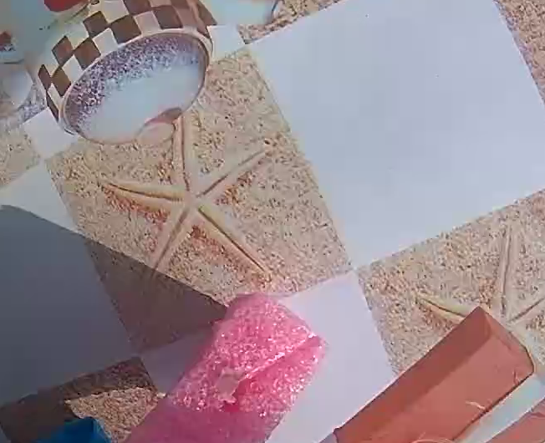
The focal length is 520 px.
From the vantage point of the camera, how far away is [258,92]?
0.424 feet

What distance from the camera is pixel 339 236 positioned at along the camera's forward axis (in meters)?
0.13

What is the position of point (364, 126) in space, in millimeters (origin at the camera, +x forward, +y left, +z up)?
(128, -24, 24)

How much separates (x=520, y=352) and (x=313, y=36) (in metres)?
0.10

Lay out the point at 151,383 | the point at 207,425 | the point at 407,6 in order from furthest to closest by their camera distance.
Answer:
the point at 151,383 → the point at 407,6 → the point at 207,425

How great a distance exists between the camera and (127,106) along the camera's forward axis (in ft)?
0.44

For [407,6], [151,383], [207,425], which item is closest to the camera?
[207,425]

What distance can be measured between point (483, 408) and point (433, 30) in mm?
102

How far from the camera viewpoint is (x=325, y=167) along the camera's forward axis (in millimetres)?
130

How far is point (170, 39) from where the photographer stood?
129mm

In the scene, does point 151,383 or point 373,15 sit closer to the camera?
point 373,15

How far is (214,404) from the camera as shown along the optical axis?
4.06 inches

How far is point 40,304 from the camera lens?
14.4 centimetres

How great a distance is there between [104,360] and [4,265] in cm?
4.4

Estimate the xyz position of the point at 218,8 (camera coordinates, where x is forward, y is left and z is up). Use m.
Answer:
(0.127, 0.012, 0.056)

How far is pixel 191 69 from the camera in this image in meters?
0.13

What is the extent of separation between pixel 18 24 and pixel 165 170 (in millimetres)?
64

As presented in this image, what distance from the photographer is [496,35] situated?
12.0cm

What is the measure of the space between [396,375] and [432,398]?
0.01 m

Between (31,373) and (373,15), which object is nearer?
(373,15)

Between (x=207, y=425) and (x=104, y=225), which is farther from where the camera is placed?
(x=104, y=225)

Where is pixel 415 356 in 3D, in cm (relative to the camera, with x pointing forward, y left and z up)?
(13.4, -4.0, -3.5)

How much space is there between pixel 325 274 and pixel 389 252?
0.02 meters
